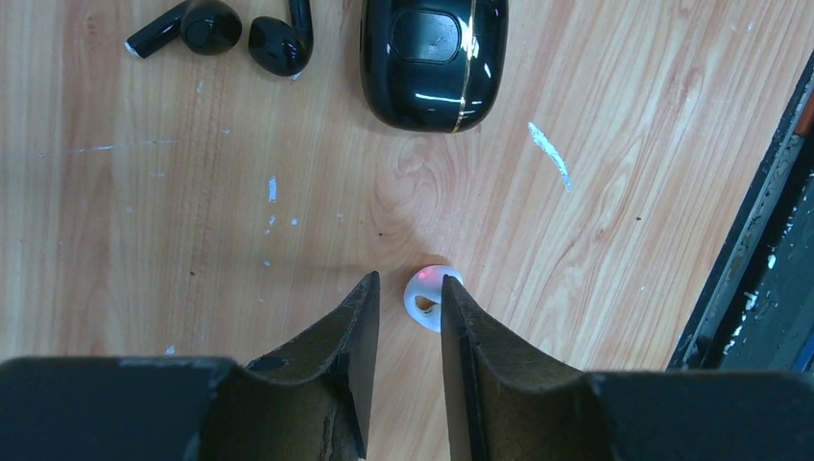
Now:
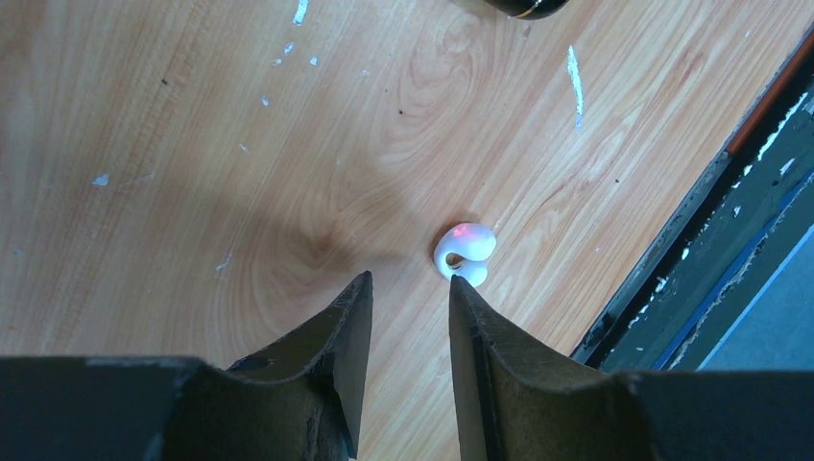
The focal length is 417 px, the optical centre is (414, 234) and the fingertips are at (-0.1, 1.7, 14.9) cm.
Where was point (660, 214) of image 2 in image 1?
[714, 231]
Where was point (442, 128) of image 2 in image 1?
[424, 233]
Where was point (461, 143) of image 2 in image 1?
[447, 240]
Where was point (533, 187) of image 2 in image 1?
[539, 253]
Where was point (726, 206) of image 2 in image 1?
[809, 199]
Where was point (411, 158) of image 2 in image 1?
[403, 267]
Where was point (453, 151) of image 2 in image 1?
[442, 248]
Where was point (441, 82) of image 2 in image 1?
[409, 198]
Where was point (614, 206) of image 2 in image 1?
[646, 242]
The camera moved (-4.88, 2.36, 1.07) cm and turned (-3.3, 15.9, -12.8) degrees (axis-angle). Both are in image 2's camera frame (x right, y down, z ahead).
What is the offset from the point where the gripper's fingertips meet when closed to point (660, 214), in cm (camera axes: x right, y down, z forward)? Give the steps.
Match in image 1: (714, 231)
Lens distortion: small
With the camera's turn undone = (714, 231) rotated by (3.3, -15.9, 12.8) degrees = (562, 255)
Disparity in x = 562 - 660 = -98 px
Pixels from centre = 562 - 414 = 148 px
Depth = (focal length × move right - pixels from centre × move ahead) / disparity = (417 × (-4.88) - 148 × 1.07) / (-98) = (-2034.96 - 158.36) / (-98) = -2193.32 / (-98) = 22.4 cm
Right of the camera = (x - centre x) × depth / focal length = (660 - 414) × 22.4 / 417 = 13.2 cm
Down from the camera = (y - centre y) × depth / focal length = (214 - 234) × 22.4 / 417 = -1.1 cm
From the fingertips = (right, down, depth) - fingertips = (13.2, -1.1, 22.4) - (-0.1, 1.7, 14.9) = (13.3, -2.8, 7.5) cm
Between the fingers? no
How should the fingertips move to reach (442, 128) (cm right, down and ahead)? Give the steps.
Match in image 1: (424, 233)
Lens distortion: small
With the camera's turn undone = (424, 233) rotated by (3.3, -15.9, 12.8) degrees = (310, 198)
Disparity in x = 310 - 442 = -132 px
Pixels from centre = 310 - 414 = -104 px
Depth = (focal length × move right - pixels from centre × move ahead) / disparity = (417 × (-4.88) - (-104) × 1.07) / (-132) = (-2034.96 - (-111.28)) / (-132) = -1923.68 / (-132) = 14.6 cm
Right of the camera = (x - centre x) × depth / focal length = (442 - 414) × 14.6 / 417 = 1.0 cm
Down from the camera = (y - centre y) × depth / focal length = (128 - 234) × 14.6 / 417 = -3.7 cm
From the fingertips = (right, down, depth) - fingertips = (1.0, -3.7, 14.6) - (-0.1, 1.7, 14.9) = (1.1, -5.4, -0.3) cm
Between the fingers? no
